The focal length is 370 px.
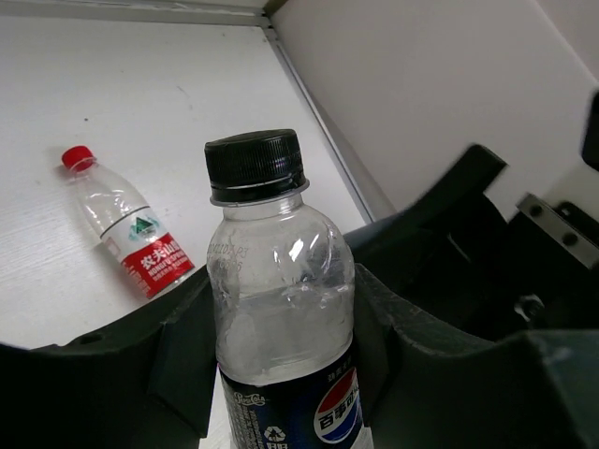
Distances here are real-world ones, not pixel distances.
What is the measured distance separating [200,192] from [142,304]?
0.179 m

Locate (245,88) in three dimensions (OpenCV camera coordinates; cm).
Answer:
(-10.2, -25.6, 66.1)

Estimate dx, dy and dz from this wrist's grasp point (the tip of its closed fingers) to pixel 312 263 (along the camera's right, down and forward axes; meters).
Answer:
(0.009, -0.006, -0.040)

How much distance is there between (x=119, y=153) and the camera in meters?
0.472

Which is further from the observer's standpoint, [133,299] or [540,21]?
[540,21]

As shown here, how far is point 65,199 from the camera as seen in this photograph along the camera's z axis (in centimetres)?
41.4

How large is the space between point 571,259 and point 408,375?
147 mm

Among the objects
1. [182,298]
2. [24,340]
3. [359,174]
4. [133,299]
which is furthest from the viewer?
[359,174]

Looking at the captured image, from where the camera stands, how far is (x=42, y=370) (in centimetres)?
4.6

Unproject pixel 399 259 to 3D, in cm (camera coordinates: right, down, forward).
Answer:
(5.1, 1.6, 19.4)

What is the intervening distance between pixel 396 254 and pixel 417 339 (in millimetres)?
123

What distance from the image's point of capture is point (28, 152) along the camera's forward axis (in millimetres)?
405

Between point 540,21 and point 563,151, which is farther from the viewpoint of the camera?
point 563,151

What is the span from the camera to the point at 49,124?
42.8 centimetres

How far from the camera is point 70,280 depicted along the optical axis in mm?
393

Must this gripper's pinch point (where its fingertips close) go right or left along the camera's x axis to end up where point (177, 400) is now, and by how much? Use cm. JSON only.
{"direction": "left", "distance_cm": 2.5}

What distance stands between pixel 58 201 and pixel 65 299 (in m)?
0.112

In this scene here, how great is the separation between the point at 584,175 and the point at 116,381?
2.483ft

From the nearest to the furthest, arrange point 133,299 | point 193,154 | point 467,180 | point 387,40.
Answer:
point 467,180
point 133,299
point 193,154
point 387,40

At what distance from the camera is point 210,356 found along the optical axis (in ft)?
0.398

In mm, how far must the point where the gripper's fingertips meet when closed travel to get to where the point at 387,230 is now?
66

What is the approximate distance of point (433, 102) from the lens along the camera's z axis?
0.698m

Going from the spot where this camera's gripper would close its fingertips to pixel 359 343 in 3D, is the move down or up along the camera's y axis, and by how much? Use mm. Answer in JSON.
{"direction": "down", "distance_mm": 22}

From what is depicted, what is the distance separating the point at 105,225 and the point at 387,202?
59.0cm

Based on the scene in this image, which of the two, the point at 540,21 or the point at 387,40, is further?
the point at 387,40

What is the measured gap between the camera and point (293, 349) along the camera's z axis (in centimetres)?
10.6

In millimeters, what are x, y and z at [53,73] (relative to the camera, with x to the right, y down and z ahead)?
(-309, -195, 451)
